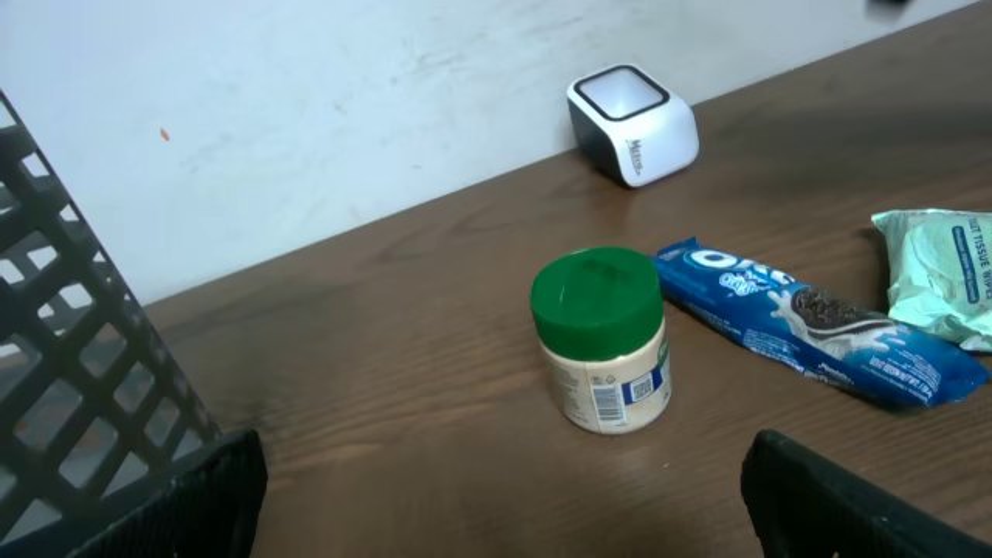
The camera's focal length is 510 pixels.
If the photo were rotated 180 degrees, which side of the jar would the packet at 859,351 be on, right or left? left
Suppose the robot picks up the packet at 859,351, then the barcode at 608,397. Which way does its hand move between the picks, right or left? left
